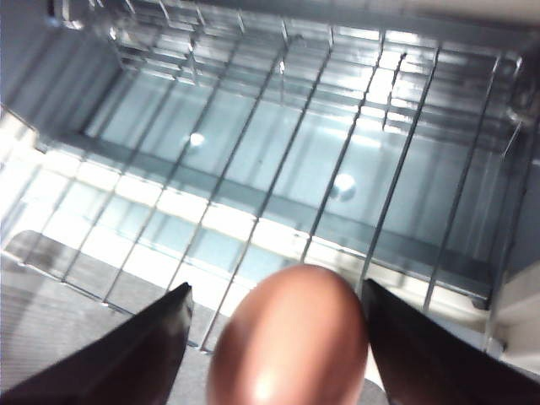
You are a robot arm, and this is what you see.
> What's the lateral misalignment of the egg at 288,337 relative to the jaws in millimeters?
right 2 millimeters
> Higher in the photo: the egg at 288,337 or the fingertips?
the fingertips
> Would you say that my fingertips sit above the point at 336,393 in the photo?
yes
